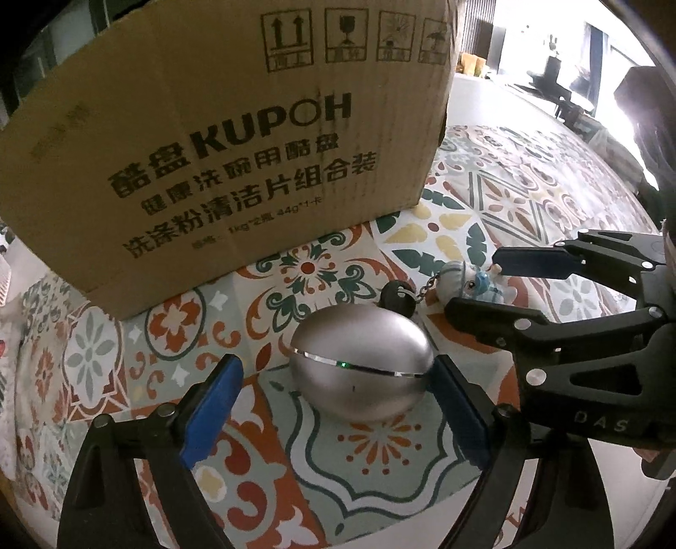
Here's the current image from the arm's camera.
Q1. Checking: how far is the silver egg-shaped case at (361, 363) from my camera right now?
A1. 9.7 cm

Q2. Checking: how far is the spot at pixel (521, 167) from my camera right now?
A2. 21.8 cm

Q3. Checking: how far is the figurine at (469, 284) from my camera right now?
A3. 11.8 cm

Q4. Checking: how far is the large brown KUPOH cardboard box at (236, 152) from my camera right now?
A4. 8.8 cm

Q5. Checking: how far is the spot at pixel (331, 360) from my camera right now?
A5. 9.9 cm

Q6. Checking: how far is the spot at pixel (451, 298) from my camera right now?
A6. 12.1 cm

